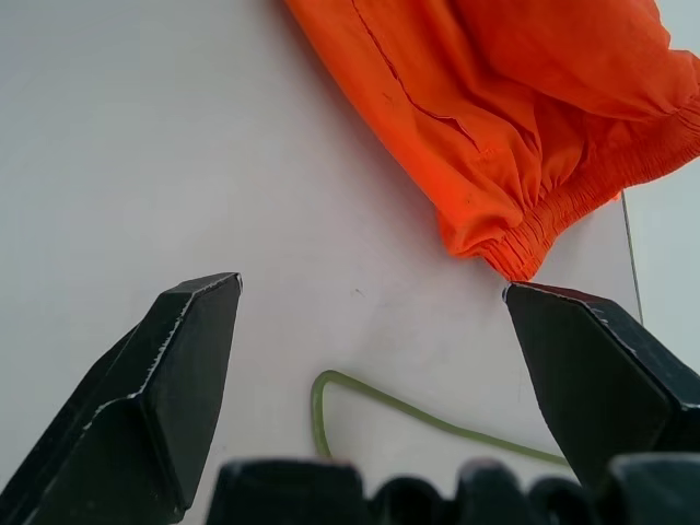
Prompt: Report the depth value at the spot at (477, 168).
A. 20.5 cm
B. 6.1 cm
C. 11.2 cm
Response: A. 20.5 cm

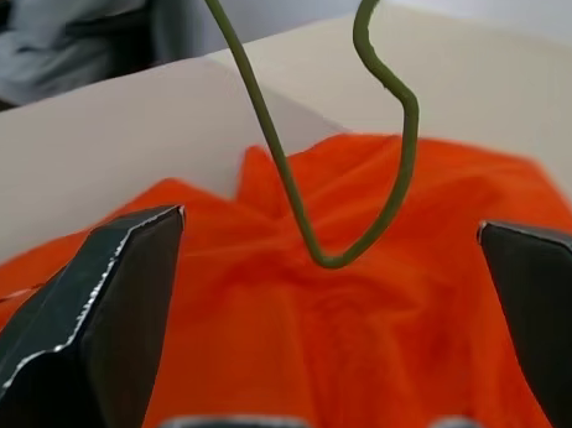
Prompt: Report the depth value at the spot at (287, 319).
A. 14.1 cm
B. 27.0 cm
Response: B. 27.0 cm

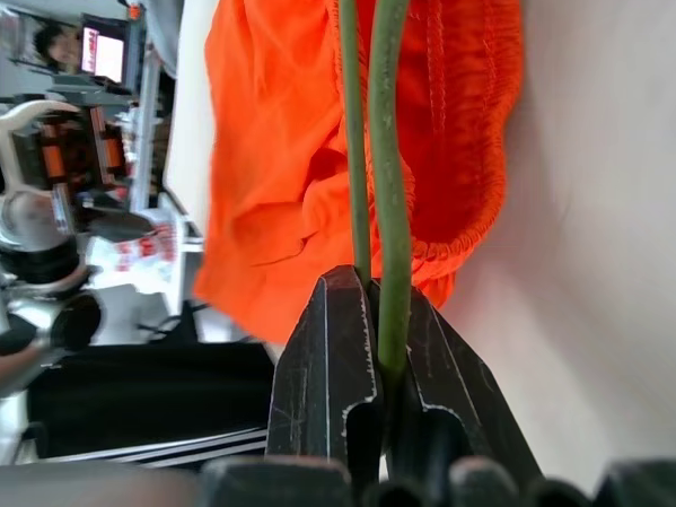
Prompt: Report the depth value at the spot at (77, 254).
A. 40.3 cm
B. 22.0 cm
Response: A. 40.3 cm

